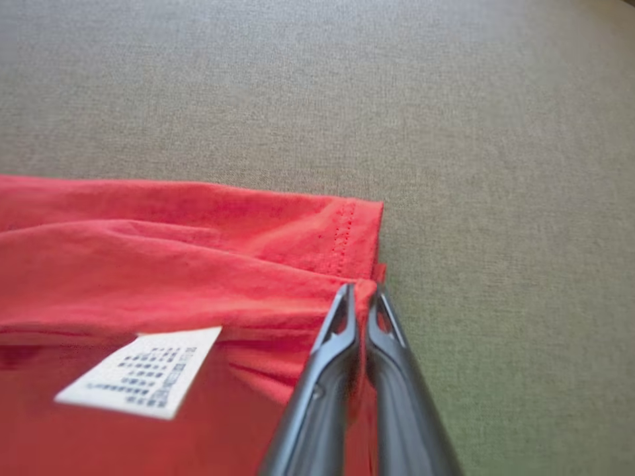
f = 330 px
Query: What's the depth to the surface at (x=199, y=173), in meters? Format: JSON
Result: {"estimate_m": 0.187}
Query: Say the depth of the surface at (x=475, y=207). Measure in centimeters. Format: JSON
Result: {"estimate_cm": 17.6}
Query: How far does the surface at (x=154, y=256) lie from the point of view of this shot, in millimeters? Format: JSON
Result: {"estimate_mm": 141}
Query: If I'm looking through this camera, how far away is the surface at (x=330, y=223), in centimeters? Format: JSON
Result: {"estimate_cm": 14.9}
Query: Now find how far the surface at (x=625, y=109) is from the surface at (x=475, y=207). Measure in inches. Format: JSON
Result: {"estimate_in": 6.7}
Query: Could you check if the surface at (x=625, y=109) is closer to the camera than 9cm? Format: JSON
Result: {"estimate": false}
